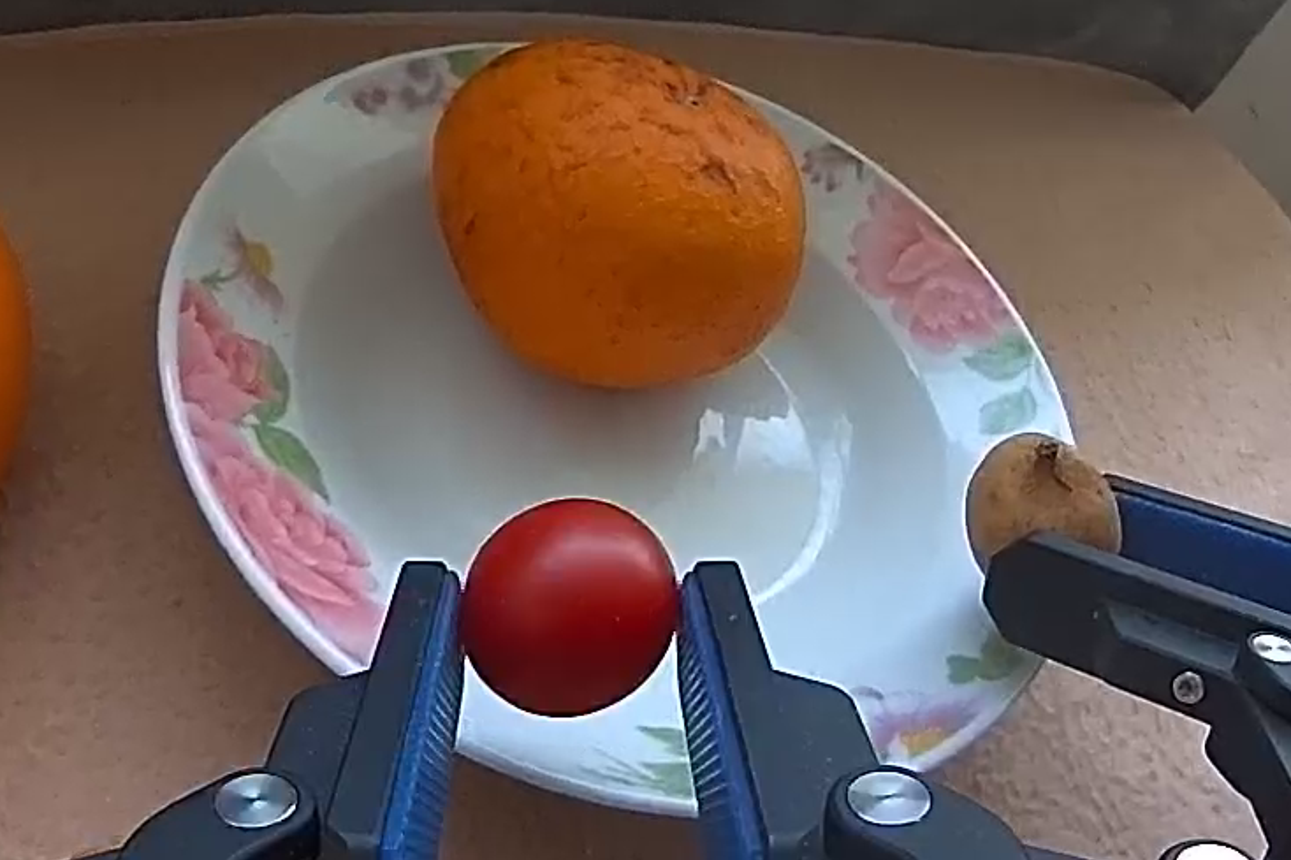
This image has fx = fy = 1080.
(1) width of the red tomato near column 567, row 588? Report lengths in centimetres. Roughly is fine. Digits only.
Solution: 2
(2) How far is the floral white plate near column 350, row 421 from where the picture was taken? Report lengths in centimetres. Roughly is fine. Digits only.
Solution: 19
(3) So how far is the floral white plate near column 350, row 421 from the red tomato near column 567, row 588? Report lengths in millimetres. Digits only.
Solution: 86
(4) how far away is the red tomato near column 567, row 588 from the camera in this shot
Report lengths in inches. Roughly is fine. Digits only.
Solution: 4
